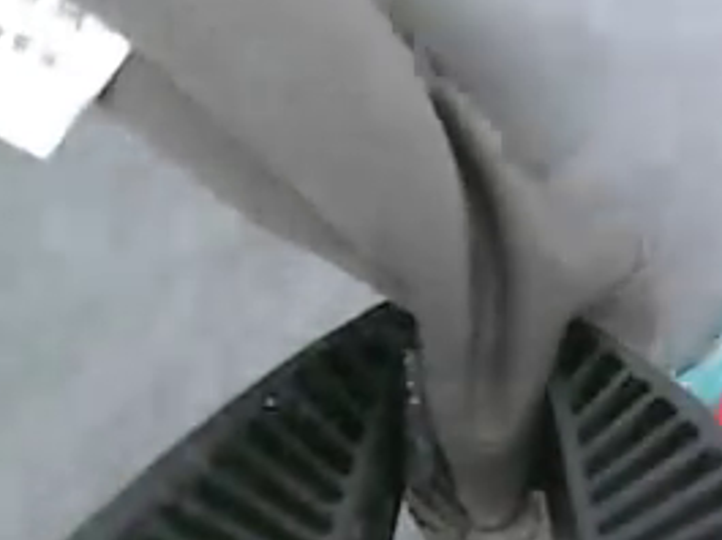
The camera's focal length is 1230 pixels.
**Is pixel (110, 484) more remote from the camera than pixel (633, 23)?
A. No
B. Yes**
A

**Looking at this photo, what's the depth of pixel (657, 173)?
A. 0.593m
B. 0.265m
C. 0.396m**
C

**i need the depth for pixel (589, 426)
A. 0.016m
B. 0.114m
C. 0.030m
D. 0.059m**
B

**Along the viewing direction, how far away is pixel (606, 361)?
A. 0.270m
B. 0.081m
C. 0.181m
D. 0.121m**
D

**Work out whether pixel (328, 383) or pixel (489, 72) is the more distant one.
A. pixel (328, 383)
B. pixel (489, 72)**
B

